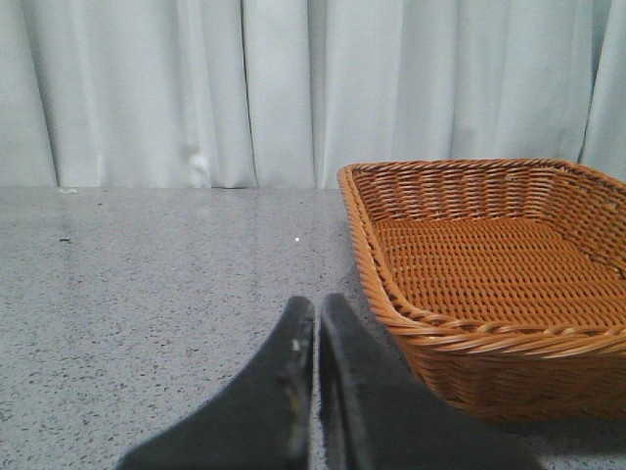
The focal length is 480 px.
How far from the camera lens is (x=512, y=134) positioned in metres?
0.627

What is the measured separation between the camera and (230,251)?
0.463 meters

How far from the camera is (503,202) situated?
1.677ft

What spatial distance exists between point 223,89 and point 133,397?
17.77 inches

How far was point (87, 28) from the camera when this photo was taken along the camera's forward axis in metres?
0.618

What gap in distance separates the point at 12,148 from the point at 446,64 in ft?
1.958

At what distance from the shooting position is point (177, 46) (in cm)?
62.6

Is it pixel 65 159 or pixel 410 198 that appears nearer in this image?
pixel 410 198

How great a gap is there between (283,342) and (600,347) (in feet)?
0.512

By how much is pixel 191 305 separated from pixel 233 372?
9.5 cm

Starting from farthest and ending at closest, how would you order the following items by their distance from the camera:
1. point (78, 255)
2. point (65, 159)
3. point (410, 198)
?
point (65, 159), point (410, 198), point (78, 255)

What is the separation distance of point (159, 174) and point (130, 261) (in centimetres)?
26.8

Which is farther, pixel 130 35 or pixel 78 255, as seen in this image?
pixel 130 35

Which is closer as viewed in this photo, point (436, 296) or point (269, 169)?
point (436, 296)

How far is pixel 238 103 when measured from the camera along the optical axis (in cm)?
63.6

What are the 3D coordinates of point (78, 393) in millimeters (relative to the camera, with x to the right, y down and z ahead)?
(-129, 97, 267)

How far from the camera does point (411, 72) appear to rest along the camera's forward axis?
62.1 cm

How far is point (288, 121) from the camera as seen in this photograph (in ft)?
2.108

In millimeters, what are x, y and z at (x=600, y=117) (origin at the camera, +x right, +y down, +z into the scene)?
(363, -123, 617)

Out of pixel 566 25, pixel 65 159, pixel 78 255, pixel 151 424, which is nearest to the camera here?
pixel 151 424

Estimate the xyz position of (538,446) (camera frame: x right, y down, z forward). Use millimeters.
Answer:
(105, 107, 227)

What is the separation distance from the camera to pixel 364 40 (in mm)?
608
